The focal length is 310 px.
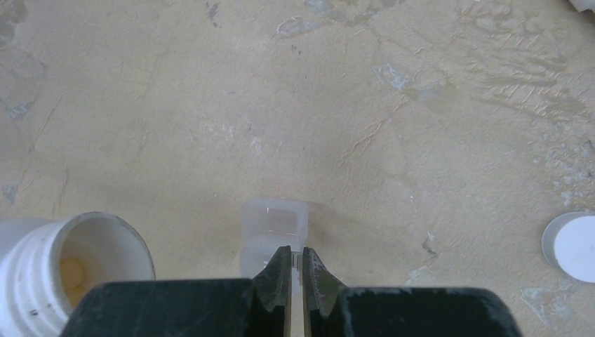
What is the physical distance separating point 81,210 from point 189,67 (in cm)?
14.9

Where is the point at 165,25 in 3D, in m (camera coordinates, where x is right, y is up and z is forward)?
(-0.105, 0.113, 0.233)

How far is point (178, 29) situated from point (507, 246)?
27.6cm

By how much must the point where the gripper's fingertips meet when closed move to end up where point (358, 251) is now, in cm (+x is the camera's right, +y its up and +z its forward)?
(4.0, -1.8, 6.2)

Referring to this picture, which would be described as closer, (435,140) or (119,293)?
(119,293)

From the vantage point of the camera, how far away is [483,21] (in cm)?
19.2

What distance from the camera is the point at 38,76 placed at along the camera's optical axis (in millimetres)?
254

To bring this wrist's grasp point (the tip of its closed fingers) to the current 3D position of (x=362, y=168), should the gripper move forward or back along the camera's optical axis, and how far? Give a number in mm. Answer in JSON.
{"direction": "forward", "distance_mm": 61}

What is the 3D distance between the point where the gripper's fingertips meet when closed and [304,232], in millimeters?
64

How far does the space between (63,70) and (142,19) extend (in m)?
0.083

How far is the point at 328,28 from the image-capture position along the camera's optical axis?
0.690 ft

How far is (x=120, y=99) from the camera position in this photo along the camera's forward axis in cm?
24.0

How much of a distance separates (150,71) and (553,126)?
0.282 meters

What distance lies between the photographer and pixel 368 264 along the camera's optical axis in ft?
0.680

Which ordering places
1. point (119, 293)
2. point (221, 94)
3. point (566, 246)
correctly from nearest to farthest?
1. point (119, 293)
2. point (566, 246)
3. point (221, 94)

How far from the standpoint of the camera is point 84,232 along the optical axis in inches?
3.25

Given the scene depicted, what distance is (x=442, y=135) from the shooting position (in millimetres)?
198

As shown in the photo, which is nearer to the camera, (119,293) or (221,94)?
(119,293)

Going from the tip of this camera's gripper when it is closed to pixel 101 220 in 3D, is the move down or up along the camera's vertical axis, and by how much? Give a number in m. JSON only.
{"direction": "up", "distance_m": 0.022}

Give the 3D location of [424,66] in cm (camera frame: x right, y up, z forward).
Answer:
(8.0, 7.0, 19.9)

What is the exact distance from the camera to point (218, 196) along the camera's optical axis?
0.226 meters

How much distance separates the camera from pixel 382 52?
0.669ft

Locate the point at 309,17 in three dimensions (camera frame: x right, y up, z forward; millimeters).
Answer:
(4, 108, 213)

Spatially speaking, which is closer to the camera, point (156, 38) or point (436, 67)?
point (436, 67)

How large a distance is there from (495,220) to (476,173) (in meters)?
0.032

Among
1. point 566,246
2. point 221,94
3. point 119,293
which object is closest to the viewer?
point 119,293

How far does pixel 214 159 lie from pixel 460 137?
171 millimetres
